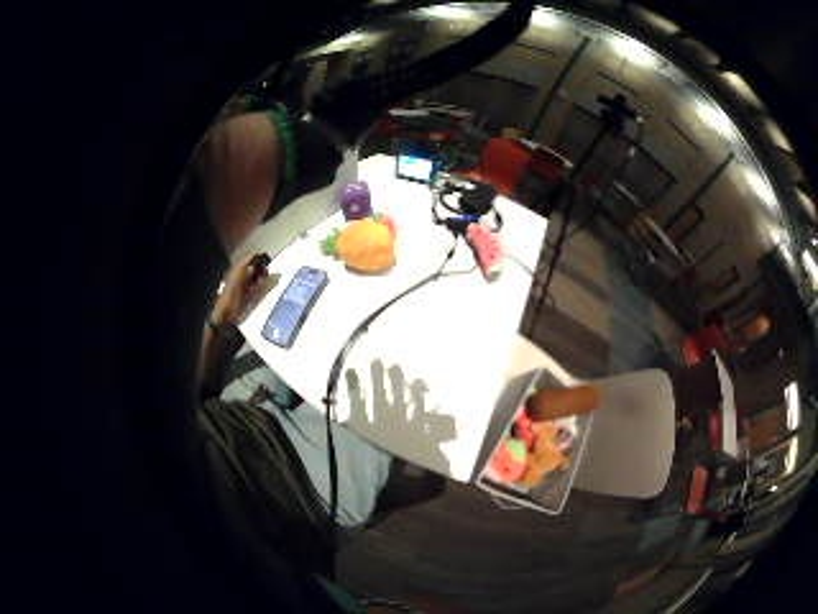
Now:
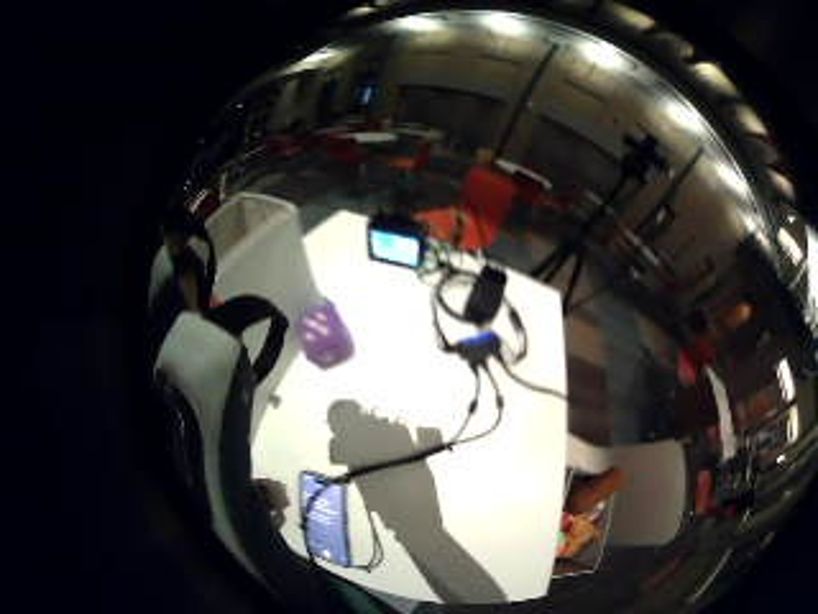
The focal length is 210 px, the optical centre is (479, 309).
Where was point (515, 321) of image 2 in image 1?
[497, 218]
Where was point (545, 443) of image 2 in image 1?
[506, 298]
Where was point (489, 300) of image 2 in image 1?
[479, 201]
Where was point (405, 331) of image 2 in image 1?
[411, 209]
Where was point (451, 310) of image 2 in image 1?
[448, 206]
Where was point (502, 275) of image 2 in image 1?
[491, 189]
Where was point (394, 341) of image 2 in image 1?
[403, 213]
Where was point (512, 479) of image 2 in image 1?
[468, 313]
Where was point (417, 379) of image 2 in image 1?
[412, 233]
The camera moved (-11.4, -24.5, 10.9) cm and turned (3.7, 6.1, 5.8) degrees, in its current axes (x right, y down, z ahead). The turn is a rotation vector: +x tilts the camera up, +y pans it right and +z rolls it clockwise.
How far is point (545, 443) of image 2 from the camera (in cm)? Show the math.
Match in image 1: (506, 298)
Lens distortion: too large to triangulate
Estimated depth ≈ 32.2 cm
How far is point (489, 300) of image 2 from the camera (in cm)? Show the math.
Match in image 1: (479, 201)
Lens distortion: too large to triangulate
Estimated depth ≈ 42.4 cm
